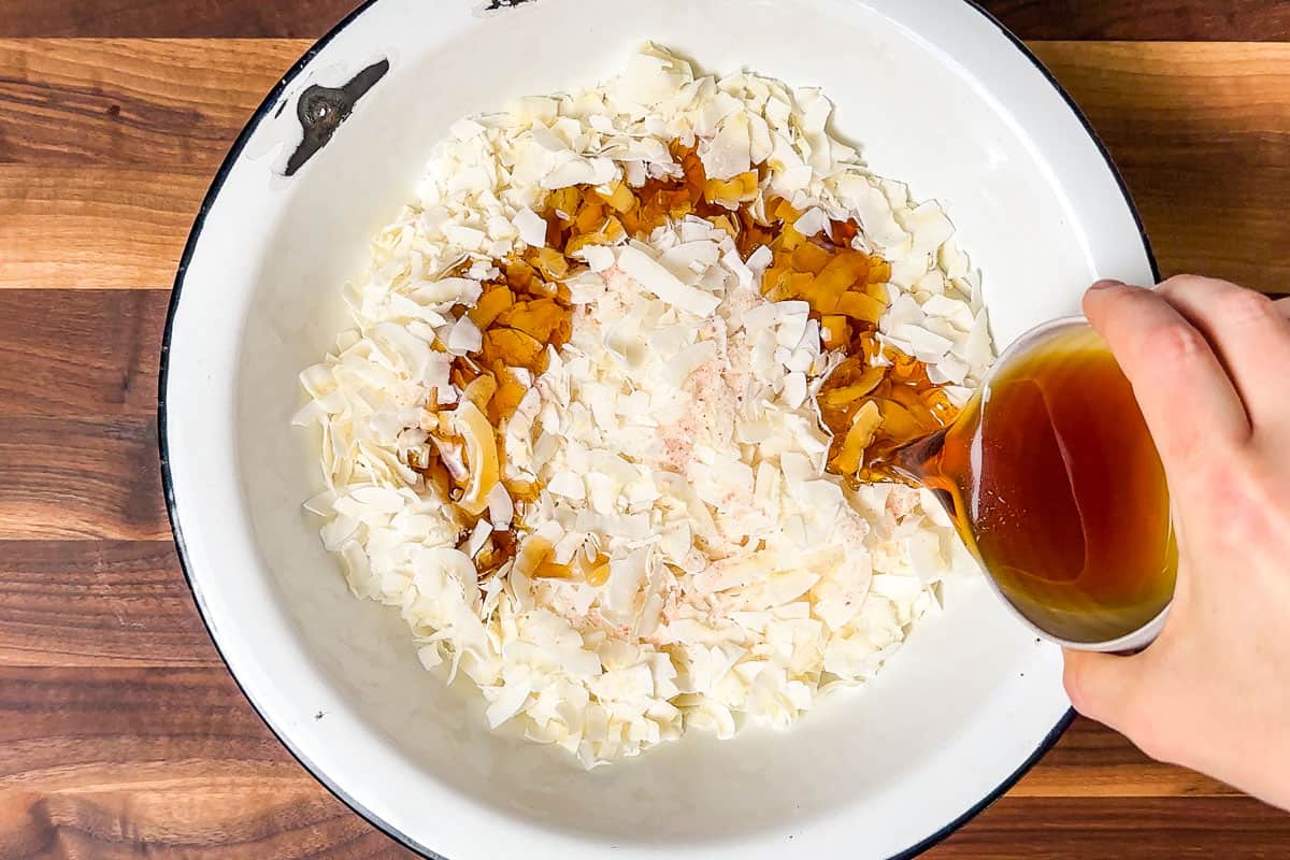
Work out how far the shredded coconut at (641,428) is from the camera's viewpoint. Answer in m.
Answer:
Depth: 0.439 metres.
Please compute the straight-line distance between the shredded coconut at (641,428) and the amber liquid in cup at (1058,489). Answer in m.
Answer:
Roughly 0.140 metres in a straight line.
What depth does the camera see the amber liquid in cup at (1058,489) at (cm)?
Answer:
Somewhere near 34.6 centimetres.
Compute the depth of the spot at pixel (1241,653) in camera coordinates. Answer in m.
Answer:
That's 0.291 metres.
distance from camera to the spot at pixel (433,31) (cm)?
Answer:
Approximately 39.3 centimetres.
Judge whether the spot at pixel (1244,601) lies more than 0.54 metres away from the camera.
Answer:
no
